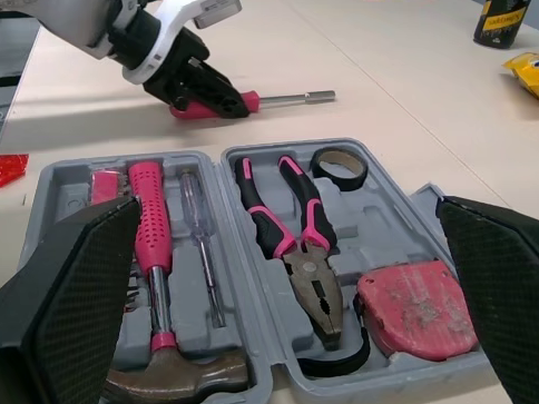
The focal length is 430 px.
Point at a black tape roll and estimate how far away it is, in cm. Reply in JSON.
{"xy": [352, 160], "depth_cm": 34.8}
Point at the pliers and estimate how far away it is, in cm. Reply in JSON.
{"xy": [314, 283], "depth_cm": 24.3}
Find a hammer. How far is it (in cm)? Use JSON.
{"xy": [174, 382], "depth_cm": 19.3}
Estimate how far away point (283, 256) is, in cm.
25.9
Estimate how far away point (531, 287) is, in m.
0.069
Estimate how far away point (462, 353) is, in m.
0.219
